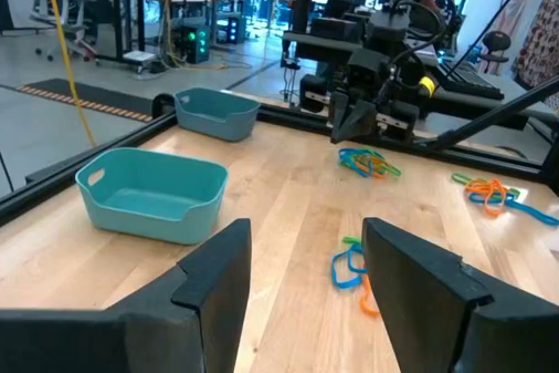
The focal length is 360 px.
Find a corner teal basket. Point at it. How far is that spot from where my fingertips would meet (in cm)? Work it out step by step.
Where the fingertips would meet: pixel (305, 240), depth ≈ 11.0 cm
Corner teal basket: pixel (153, 192), depth ≈ 46.2 cm
Forward = object depth - fingertip depth = 46.2 - 11.0 = 35.2 cm
Right of the fingertips ≈ -16.5 cm
Down from the fingertips ≈ 0.0 cm
Total distance = √(forward² + right² + down²) = √(35.2² + (-16.5)² + 0.0²) = 38.9 cm
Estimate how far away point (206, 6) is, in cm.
470.2
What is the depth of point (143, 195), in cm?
45.9
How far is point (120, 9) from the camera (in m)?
4.03
